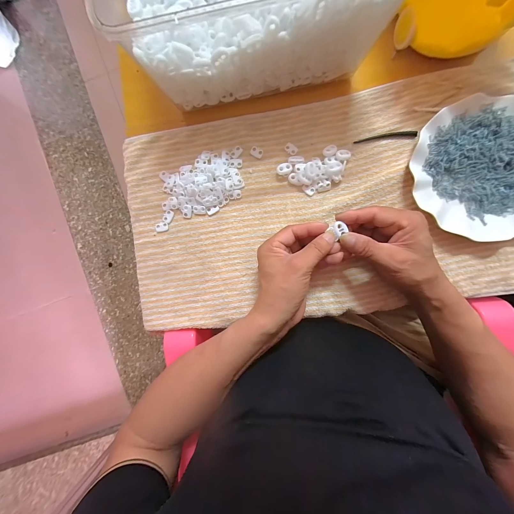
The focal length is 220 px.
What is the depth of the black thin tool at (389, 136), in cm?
30.8
